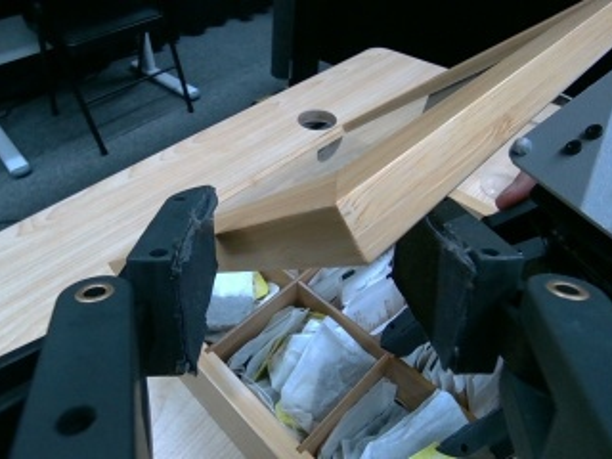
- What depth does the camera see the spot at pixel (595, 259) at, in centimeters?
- Approx. 16.6 cm.
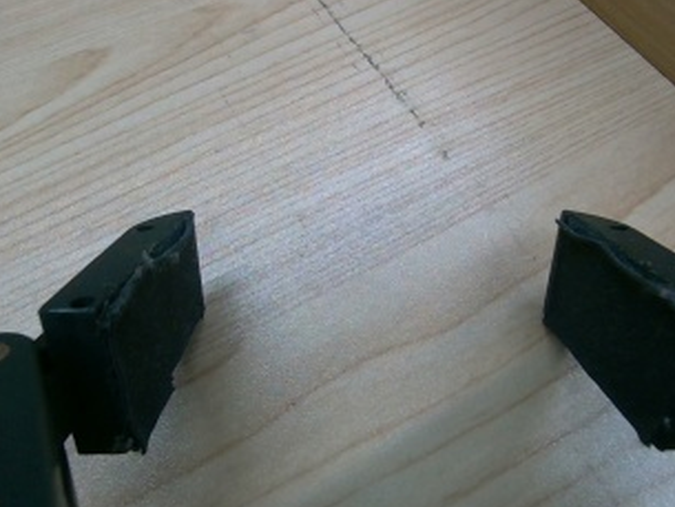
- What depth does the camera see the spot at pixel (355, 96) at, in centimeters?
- Approx. 12.6 cm.
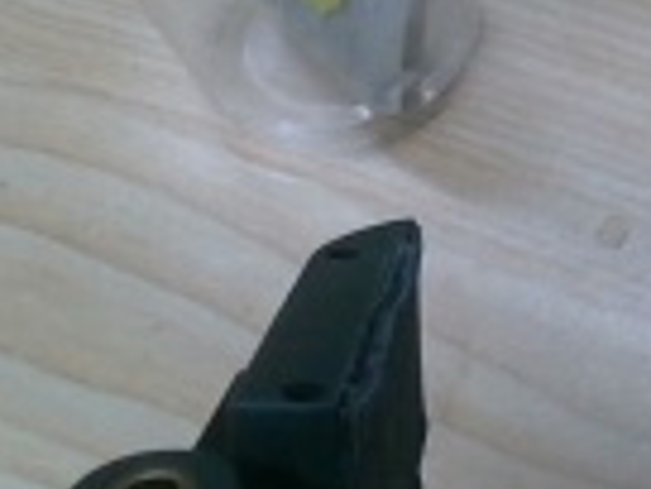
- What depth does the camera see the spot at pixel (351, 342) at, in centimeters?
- Approx. 7.4 cm.
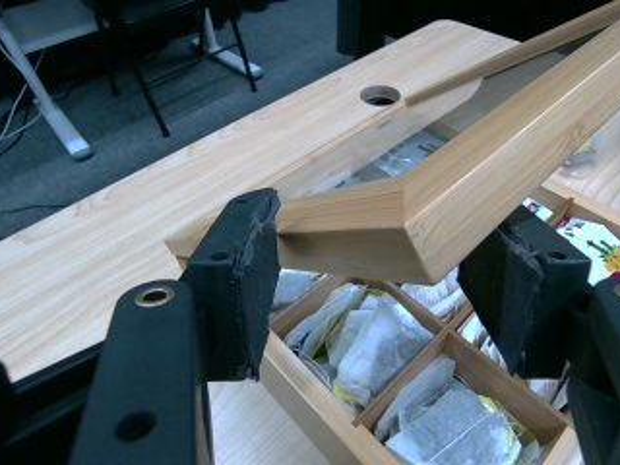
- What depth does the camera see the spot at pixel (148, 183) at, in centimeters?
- Approx. 43.2 cm.
